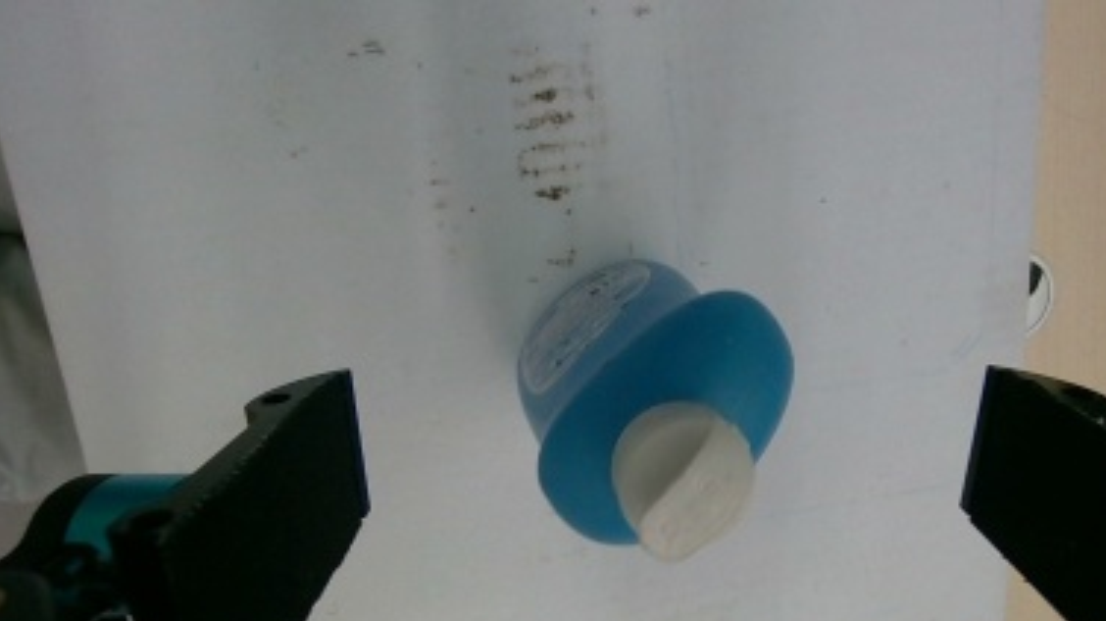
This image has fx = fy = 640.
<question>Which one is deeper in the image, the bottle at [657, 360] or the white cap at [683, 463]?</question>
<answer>bottle</answer>
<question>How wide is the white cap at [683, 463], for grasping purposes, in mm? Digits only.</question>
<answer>32</answer>
